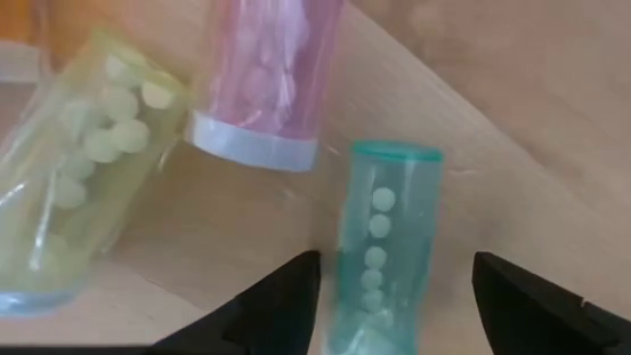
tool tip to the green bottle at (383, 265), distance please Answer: It measures 0.3 in.
